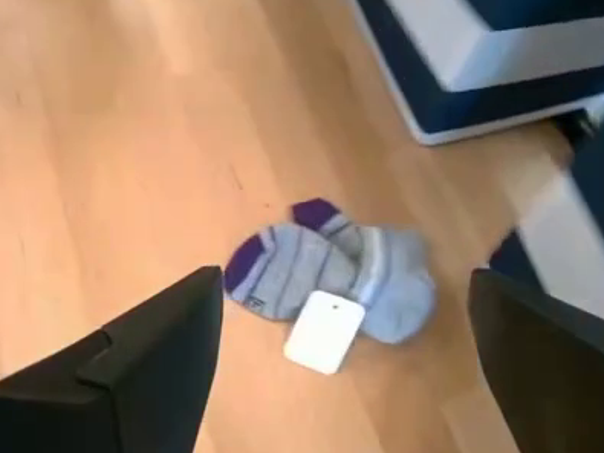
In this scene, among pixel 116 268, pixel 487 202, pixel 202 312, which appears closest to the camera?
pixel 202 312

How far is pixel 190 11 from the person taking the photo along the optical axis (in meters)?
0.415

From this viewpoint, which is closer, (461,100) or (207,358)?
(207,358)

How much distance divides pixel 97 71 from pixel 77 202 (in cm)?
11.1

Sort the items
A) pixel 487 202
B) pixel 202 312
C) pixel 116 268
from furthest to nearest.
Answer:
pixel 487 202, pixel 116 268, pixel 202 312

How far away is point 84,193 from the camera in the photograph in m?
0.325

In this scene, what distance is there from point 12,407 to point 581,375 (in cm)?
7.1

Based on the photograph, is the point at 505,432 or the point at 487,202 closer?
the point at 505,432

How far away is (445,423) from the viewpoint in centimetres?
32.2

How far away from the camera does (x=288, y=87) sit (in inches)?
15.99

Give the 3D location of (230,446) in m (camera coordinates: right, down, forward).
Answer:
(-0.041, 0.125, 0.284)

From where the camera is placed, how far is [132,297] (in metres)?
0.304

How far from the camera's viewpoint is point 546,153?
1.473 ft

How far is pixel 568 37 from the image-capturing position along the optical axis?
0.958ft

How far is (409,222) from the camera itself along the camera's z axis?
38.0cm

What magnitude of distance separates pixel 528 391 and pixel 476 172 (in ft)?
1.184

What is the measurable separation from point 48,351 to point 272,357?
0.425 feet

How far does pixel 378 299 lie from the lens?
1.003 ft

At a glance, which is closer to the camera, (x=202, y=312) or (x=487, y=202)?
(x=202, y=312)

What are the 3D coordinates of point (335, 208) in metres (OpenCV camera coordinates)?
(0.023, -0.012, 0.343)

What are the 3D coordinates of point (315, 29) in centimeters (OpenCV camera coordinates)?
(1.2, -17.9, 44.3)

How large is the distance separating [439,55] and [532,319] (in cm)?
27.6

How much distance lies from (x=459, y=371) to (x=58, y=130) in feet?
1.054
